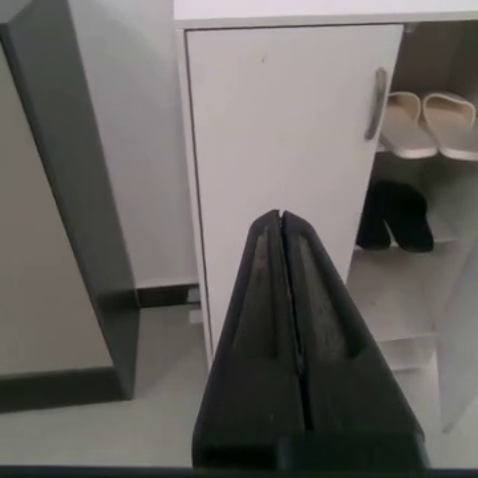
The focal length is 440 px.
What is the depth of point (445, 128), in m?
0.712
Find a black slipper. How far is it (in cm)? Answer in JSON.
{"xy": [404, 207], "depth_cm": 88.3}
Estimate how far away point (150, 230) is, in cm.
103.9
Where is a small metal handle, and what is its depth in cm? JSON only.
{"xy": [381, 86], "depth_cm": 56.1}
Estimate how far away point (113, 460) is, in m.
0.860
